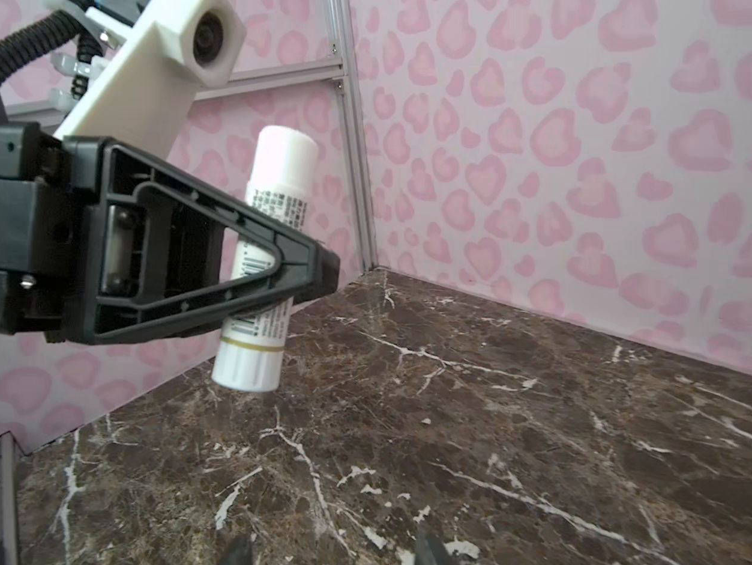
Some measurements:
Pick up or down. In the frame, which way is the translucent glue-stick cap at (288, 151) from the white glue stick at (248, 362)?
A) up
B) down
A
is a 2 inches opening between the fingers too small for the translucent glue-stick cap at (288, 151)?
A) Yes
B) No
B
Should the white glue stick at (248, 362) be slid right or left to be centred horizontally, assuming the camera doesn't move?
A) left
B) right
B
